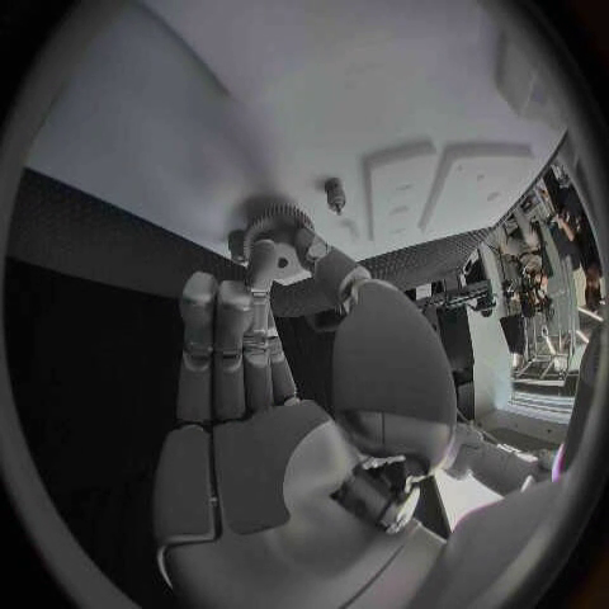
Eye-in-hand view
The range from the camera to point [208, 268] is 8 inches.
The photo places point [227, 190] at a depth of 4 inches.
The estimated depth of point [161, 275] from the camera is 8 inches.
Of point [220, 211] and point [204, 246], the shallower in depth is point [220, 211].
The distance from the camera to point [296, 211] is 5 inches.
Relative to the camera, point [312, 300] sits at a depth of 18 inches.
